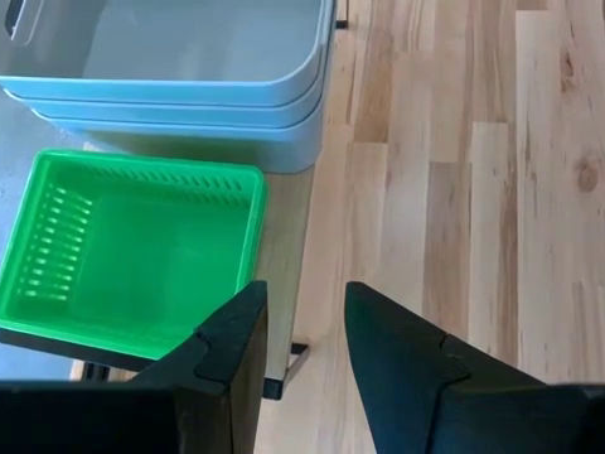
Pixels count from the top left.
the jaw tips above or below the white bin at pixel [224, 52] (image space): Below.
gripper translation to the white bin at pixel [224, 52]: 4.8 cm left, 7.6 cm up, 22.3 cm forward.
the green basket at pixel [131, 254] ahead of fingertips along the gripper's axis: 18.3 cm.
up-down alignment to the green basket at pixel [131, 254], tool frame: 6.5 cm down.
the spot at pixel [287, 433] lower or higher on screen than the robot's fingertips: Lower.
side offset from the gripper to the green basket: 11.9 cm left.
